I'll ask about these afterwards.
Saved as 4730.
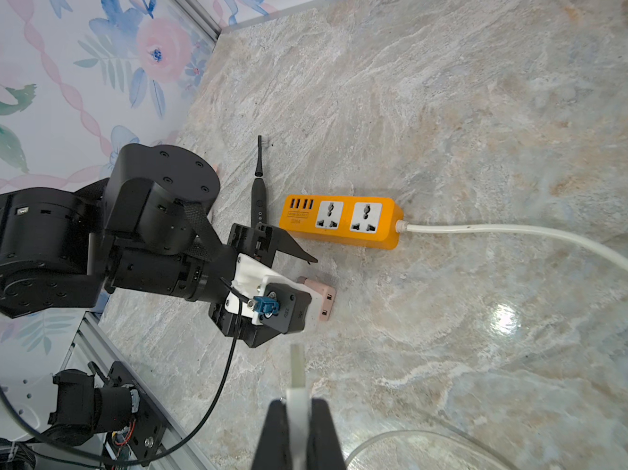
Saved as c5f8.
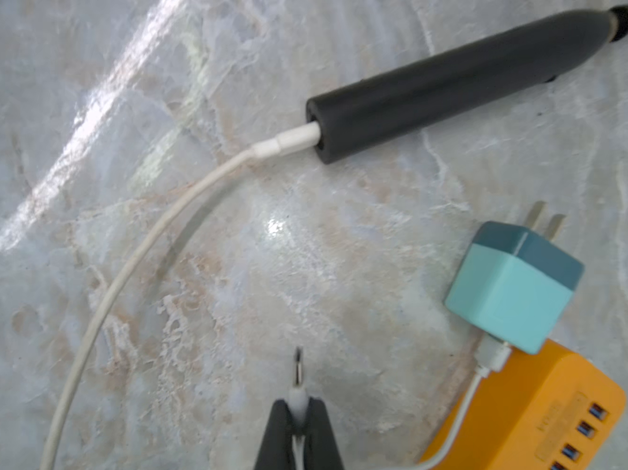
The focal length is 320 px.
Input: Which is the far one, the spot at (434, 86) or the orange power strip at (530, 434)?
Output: the orange power strip at (530, 434)
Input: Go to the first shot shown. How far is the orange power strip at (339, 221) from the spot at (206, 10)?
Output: Roughly 693 mm.
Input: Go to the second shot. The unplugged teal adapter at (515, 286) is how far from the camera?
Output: Roughly 138 mm from the viewpoint.
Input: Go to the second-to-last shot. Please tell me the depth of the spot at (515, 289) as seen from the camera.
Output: About 297 mm from the camera.
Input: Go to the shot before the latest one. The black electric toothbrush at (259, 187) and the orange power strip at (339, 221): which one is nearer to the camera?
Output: Going with the orange power strip.
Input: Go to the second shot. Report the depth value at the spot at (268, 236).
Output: 138 mm.
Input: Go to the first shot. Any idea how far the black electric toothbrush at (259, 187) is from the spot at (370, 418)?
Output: About 333 mm, straight-line.
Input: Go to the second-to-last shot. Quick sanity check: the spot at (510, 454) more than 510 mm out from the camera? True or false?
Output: false
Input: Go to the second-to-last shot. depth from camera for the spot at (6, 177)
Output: It's about 573 mm away.
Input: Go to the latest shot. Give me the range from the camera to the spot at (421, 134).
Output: The depth is 147 mm.
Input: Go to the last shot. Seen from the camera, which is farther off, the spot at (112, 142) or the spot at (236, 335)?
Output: The spot at (236, 335) is more distant.
